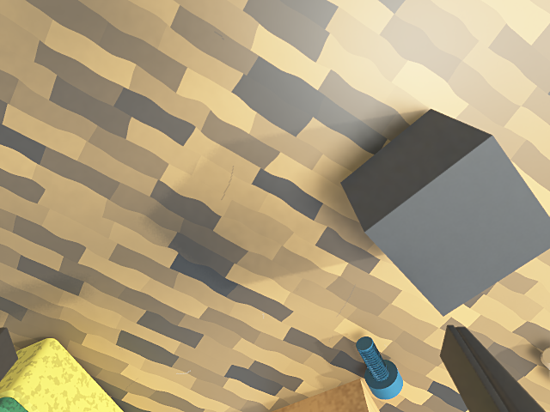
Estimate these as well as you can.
distance camera the block at <448, 209>
a: 102 millimeters
b: 190 millimeters
Answer: a
Which has more distance from the camera: the point at <515, 1> or the bolt at <379, 372>?
a: the point at <515, 1>
b: the bolt at <379, 372>
Answer: b
Find the distance between the point at <91, 299> and the camera.
a: 77 millimeters
b: 161 millimeters
Answer: b
Quick one: depth of the point at <324, 100>?
a: 377 millimeters
b: 221 millimeters
c: 129 millimeters
d: 643 millimeters
Answer: c
Depth reading at the point at <33, 105>?
a: 129 millimeters
b: 223 millimeters
c: 663 millimeters
d: 384 millimeters
Answer: a
